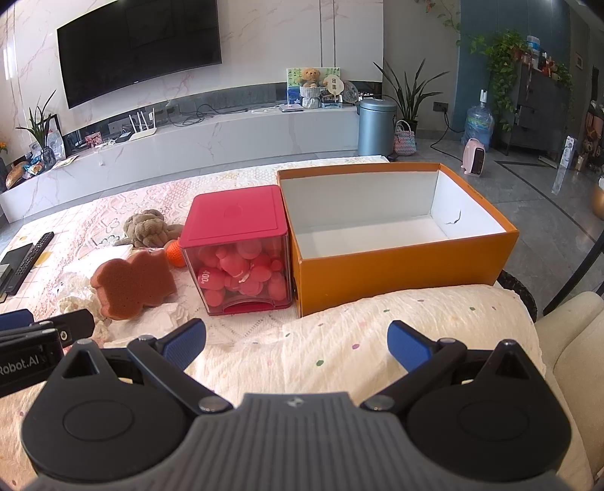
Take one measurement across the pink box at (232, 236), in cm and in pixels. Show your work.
Real size: about 15.5 cm
Endpoints: (228, 190), (241, 312)
Size in the image = sqrt((241 - 228)^2 + (312 - 190)^2) = 123 px
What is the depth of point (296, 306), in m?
0.349
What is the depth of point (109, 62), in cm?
120.8
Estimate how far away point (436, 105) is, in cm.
194.3
